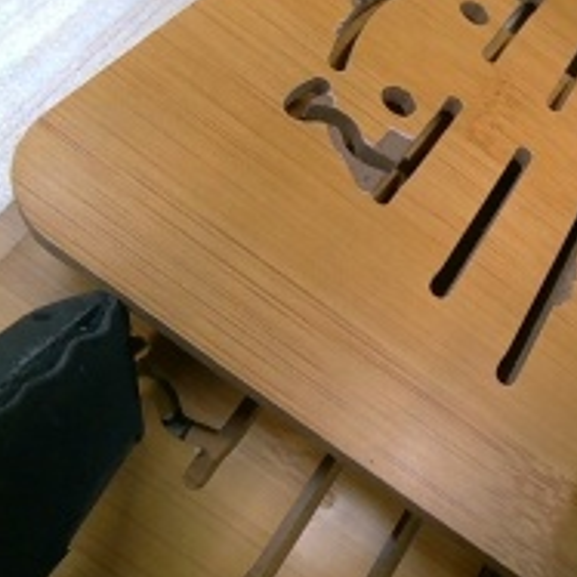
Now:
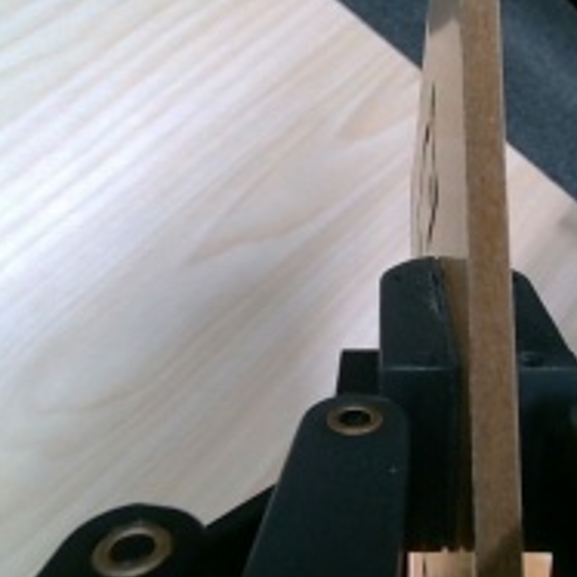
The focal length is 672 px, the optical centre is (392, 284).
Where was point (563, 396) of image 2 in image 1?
on the gripper
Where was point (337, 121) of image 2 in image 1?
out of view
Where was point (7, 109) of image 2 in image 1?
out of view
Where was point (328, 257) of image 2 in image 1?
out of view
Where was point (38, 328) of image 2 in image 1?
out of view
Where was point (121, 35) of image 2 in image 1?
out of view
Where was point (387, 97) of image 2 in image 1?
out of view
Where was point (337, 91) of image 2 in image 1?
out of view
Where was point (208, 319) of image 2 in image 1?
out of view
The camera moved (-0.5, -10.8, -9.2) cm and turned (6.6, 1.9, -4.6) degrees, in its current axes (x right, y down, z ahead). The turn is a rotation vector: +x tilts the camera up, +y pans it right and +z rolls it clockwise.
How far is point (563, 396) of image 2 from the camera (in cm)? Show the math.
Same point in image 1: it moves with the camera, so can't triangulate
Estimated depth ~ 8.2 cm
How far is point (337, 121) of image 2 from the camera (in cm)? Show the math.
Same point in image 1: out of view, so can't triangulate
Estimated depth ~ 28.9 cm
